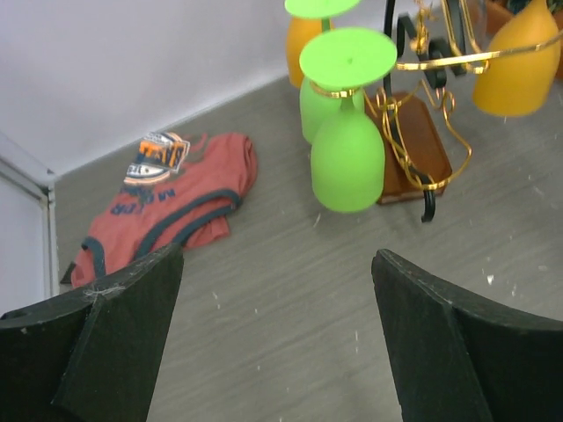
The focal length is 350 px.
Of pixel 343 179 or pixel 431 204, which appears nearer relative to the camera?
pixel 343 179

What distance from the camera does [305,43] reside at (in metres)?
0.434

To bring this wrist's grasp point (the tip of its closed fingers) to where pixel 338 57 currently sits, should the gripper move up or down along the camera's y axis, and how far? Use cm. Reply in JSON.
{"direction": "up", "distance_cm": 14.0}

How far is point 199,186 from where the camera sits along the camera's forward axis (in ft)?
1.844

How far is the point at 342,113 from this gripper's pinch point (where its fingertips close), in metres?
0.206

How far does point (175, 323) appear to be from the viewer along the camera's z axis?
491 millimetres

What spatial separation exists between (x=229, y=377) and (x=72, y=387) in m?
0.411

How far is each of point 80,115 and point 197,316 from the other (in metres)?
0.429

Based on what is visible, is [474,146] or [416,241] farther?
[474,146]

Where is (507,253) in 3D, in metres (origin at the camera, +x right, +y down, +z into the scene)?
(0.294, 0.053, 0.445)

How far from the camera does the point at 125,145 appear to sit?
695 mm

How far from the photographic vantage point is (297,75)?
453 millimetres

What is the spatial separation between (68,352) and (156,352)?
0.174 ft

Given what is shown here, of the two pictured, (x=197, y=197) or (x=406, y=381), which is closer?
(x=406, y=381)

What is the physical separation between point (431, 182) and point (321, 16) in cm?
23.1

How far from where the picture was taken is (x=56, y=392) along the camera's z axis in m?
0.069

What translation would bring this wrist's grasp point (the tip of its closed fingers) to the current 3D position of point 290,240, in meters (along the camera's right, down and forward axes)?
(0.016, 0.024, 0.367)

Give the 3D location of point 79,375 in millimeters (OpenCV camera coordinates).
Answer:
(-44, 35, 74)

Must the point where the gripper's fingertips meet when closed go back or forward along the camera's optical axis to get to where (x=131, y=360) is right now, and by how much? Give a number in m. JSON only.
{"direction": "back", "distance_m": 0.050}

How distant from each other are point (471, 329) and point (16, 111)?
726mm

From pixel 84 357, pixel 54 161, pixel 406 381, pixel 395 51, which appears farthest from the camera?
pixel 54 161

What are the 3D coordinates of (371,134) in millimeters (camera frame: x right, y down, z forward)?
(84, -74, 321)

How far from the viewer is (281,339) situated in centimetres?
45.2

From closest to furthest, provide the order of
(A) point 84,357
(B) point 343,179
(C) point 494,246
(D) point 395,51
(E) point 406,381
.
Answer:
(A) point 84,357 → (E) point 406,381 → (D) point 395,51 → (B) point 343,179 → (C) point 494,246

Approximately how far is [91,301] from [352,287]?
16.34 inches

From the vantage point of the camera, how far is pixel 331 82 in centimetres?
25.6

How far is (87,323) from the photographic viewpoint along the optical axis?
0.251 feet
